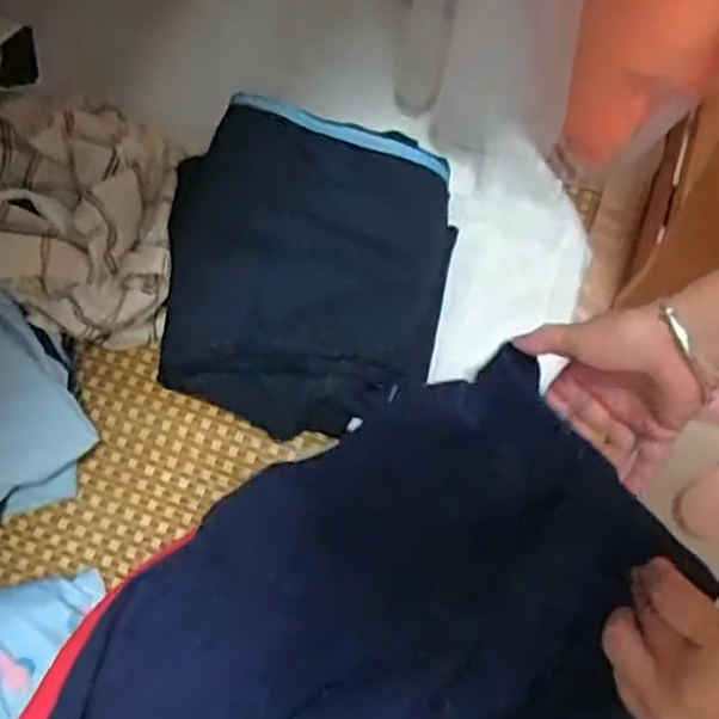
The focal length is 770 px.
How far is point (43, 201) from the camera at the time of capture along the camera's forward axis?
0.741 meters

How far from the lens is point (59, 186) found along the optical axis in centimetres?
80.5

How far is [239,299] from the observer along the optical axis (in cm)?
70.4

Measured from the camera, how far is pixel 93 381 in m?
0.772

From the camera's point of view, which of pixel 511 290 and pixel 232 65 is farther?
pixel 232 65

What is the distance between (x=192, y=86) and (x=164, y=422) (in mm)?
419

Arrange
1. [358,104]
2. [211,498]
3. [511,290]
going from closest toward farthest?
[211,498] < [511,290] < [358,104]

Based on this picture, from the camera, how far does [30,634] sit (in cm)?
64.1

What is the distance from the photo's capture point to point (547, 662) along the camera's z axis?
1.786 feet

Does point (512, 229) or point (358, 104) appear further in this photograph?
point (358, 104)

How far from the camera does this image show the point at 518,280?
808 mm

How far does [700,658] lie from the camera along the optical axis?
356 mm

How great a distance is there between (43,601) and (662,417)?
1.730 feet

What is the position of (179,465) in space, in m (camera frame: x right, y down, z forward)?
(-0.173, 0.102, 0.741)

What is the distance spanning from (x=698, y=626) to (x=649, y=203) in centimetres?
59.4

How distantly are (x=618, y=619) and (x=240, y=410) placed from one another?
0.432 meters

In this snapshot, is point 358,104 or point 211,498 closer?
point 211,498

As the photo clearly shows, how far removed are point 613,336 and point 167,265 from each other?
0.422 metres

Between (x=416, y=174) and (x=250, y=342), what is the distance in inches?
8.64

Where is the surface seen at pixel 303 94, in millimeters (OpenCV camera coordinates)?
(-65, -311, 905)

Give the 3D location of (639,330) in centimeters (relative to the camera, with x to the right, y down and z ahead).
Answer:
(16.2, -1.7, 44.4)

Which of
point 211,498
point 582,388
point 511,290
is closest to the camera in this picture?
point 582,388

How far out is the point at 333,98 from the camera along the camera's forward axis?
899mm
